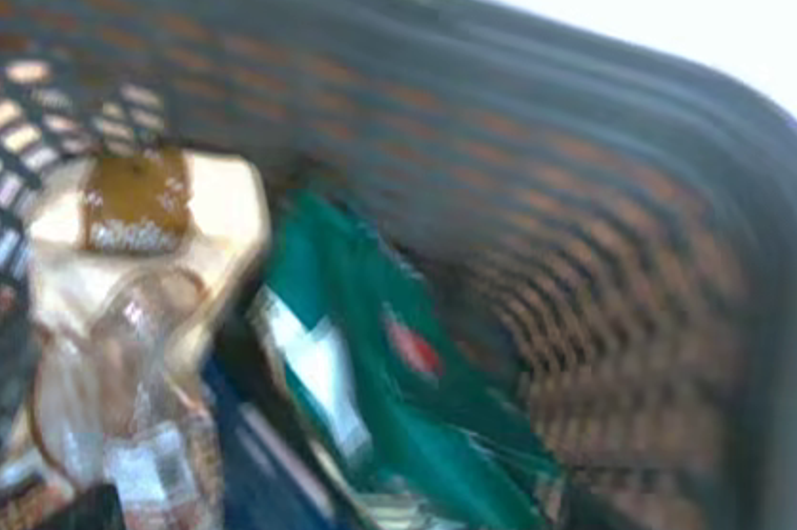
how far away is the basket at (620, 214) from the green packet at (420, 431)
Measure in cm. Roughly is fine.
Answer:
roughly 13 cm
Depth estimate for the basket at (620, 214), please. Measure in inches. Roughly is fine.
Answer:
roughly 11 in
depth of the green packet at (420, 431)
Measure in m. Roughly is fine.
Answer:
roughly 0.27 m
